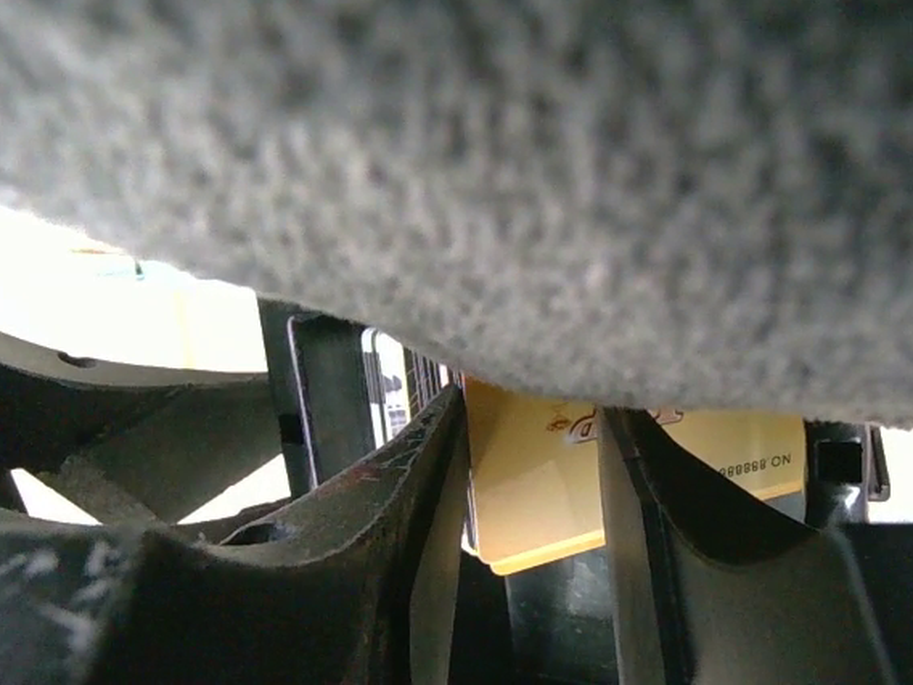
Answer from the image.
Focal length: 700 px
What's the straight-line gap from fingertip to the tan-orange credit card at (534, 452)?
Distance is 0.011 metres.

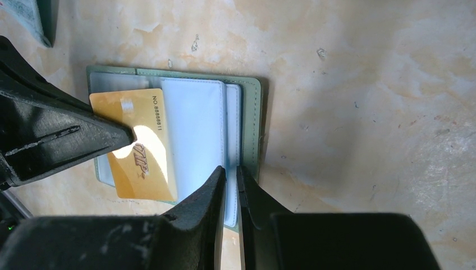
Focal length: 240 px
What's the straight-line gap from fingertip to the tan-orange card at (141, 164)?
Distance is 0.080 metres.

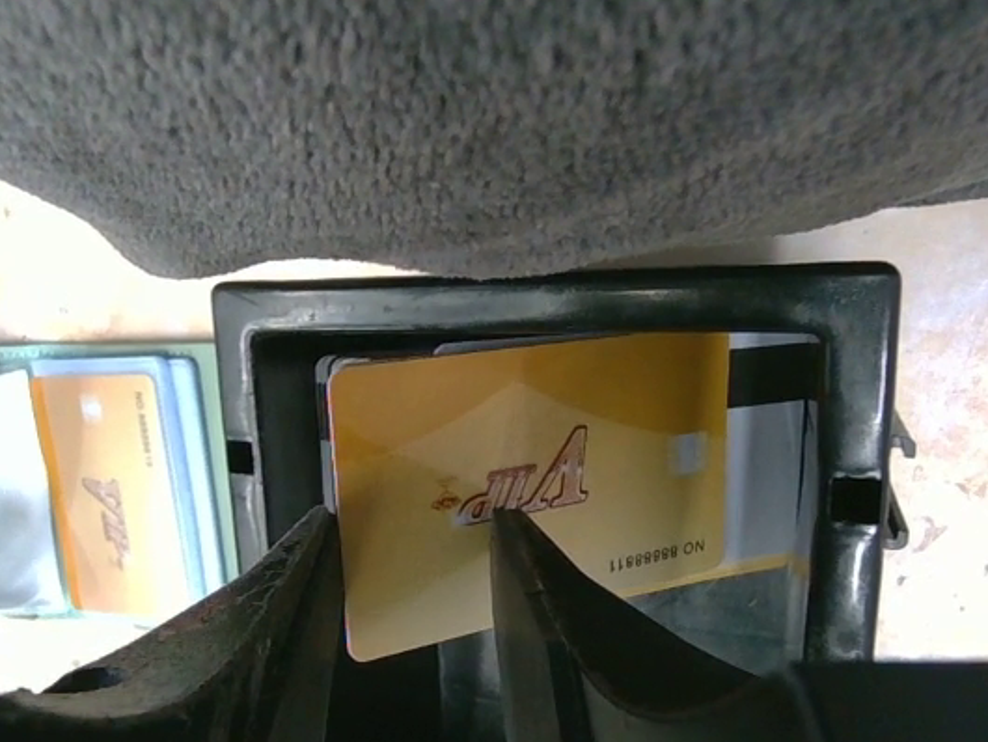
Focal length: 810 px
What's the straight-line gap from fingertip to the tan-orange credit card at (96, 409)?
Distance is 0.162 metres.

